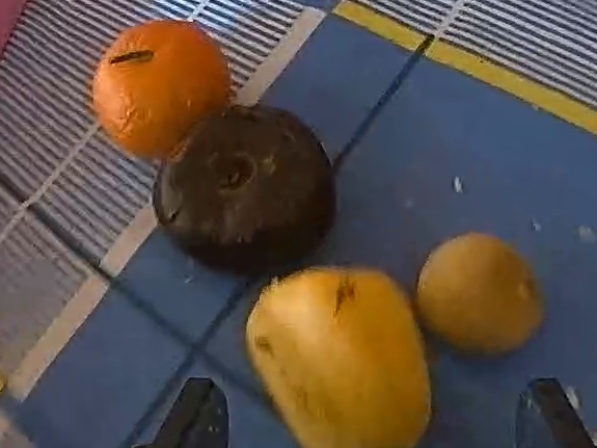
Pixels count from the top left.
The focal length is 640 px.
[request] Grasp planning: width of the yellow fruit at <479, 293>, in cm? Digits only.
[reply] 3
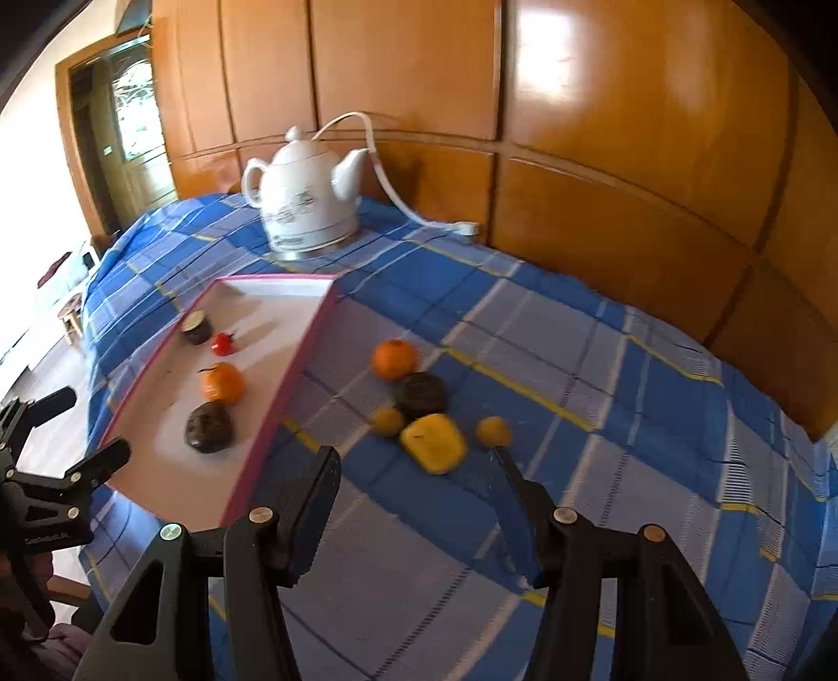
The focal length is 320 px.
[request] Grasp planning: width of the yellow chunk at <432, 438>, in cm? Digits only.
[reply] 5
